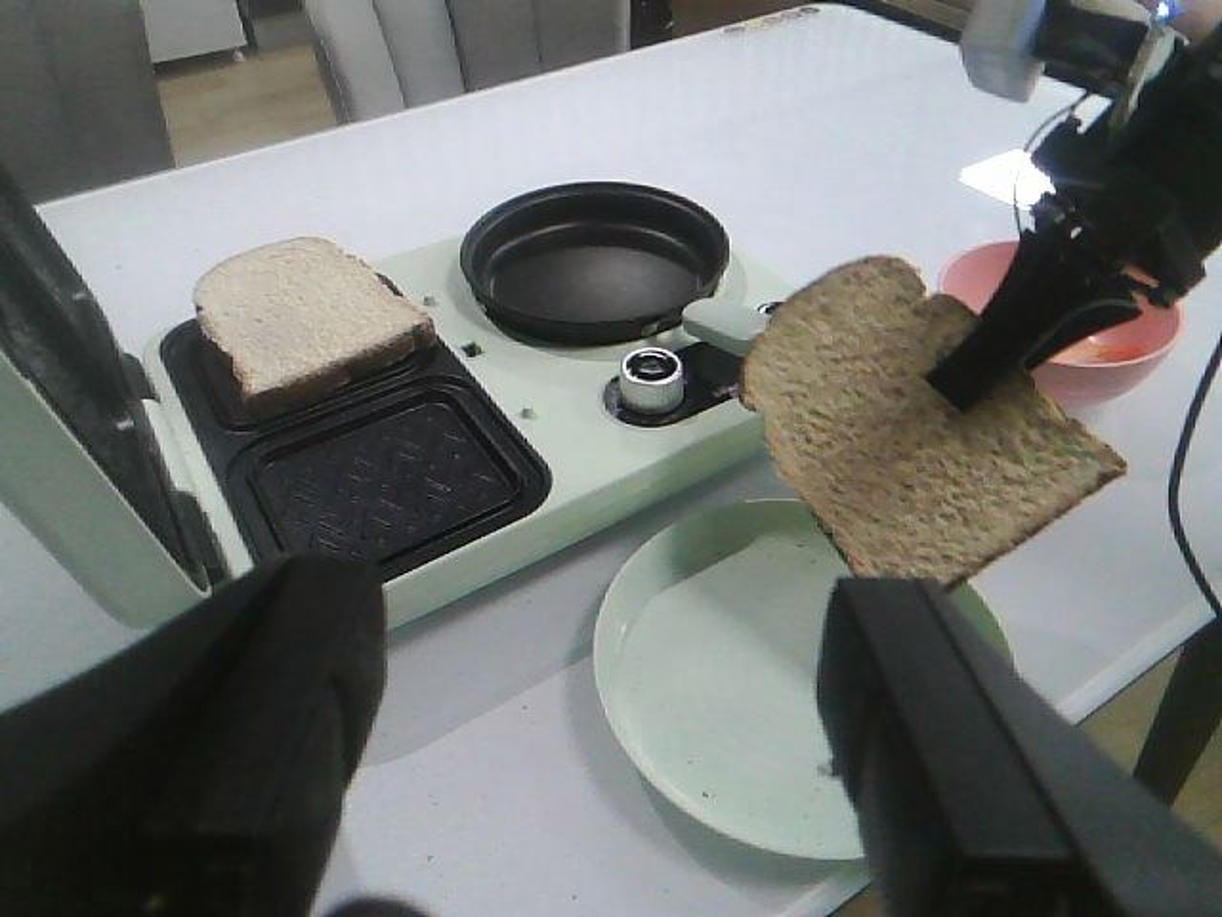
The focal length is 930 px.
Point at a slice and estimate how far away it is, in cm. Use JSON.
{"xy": [923, 488], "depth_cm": 36.7}
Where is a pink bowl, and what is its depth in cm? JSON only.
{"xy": [1142, 342], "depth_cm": 56.2}
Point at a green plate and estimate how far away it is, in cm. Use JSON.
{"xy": [711, 619], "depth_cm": 45.2}
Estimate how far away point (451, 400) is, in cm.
50.2
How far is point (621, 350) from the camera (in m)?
0.528
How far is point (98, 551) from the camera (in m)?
0.318
